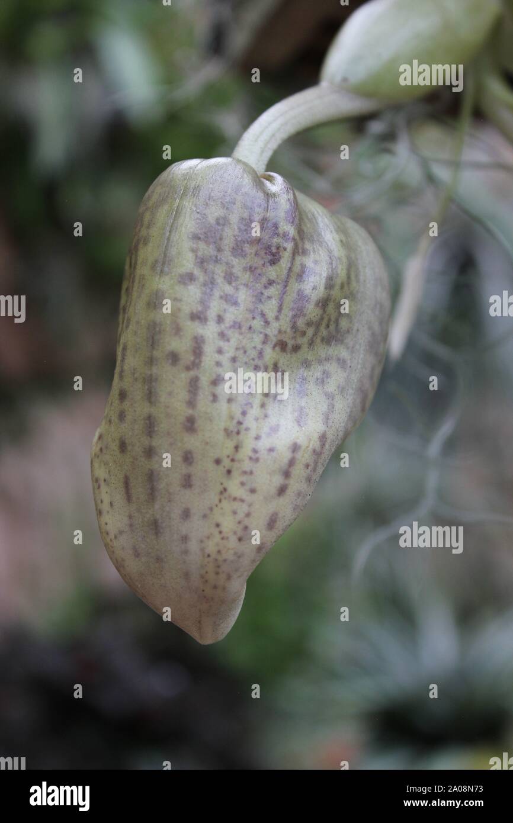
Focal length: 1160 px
How far away does the flower bud at pixel (187, 395) sit from the point where this was shot? No need to be exact.
Answer:
6in, roughly.
what depth is point (174, 433) at
No need to be exact.
Answer:
I'd say 6in.
What is the distance between point (307, 238) and the flower bud at pixel (187, 395), measured point to point? No need to be exact.
Answer:
Just about 1in.
From this vantage point, how far off is point (259, 509)? No need to be exact.
Answer:
Looks like 6in.
More than 14in between the camera and point (307, 238)? Yes or no?
Answer:
No
distance from camera to point (220, 383)? No need to be exact.
Answer:
6in.
